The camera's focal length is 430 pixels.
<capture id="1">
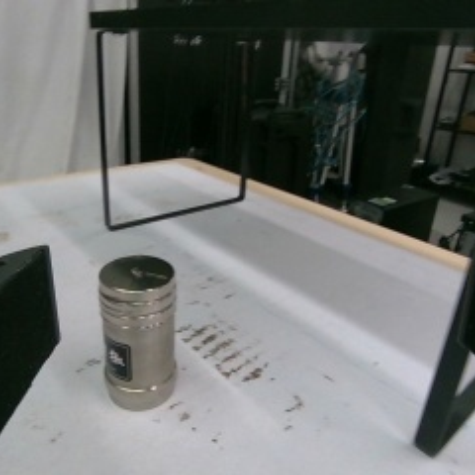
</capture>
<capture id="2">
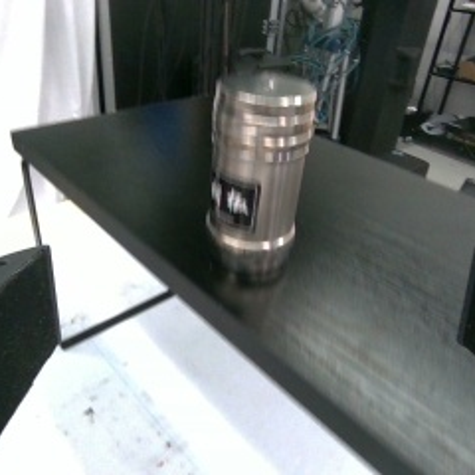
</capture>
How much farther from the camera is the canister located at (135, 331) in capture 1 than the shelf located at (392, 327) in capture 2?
45 mm
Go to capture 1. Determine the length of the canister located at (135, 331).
87 mm
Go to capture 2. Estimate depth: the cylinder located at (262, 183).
172 mm
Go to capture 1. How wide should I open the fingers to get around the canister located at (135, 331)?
36 mm
